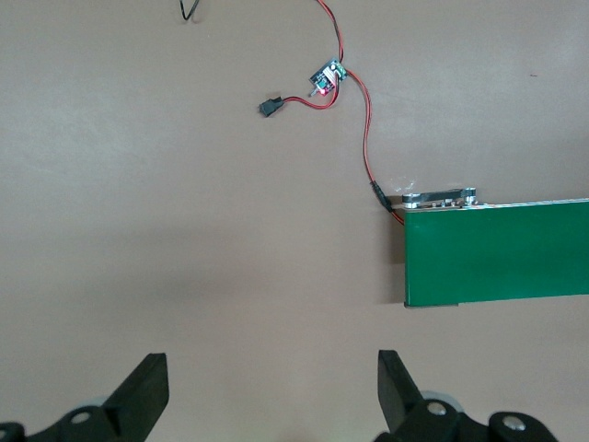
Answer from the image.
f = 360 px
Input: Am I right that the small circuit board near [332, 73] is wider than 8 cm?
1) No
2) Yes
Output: 1)
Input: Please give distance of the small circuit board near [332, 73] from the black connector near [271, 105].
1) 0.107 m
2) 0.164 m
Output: 1)
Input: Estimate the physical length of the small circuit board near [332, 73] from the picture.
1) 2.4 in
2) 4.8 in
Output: 1)
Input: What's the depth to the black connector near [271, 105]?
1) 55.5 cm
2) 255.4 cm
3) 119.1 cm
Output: 1)
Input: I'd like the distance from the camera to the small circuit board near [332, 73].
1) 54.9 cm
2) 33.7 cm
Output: 1)
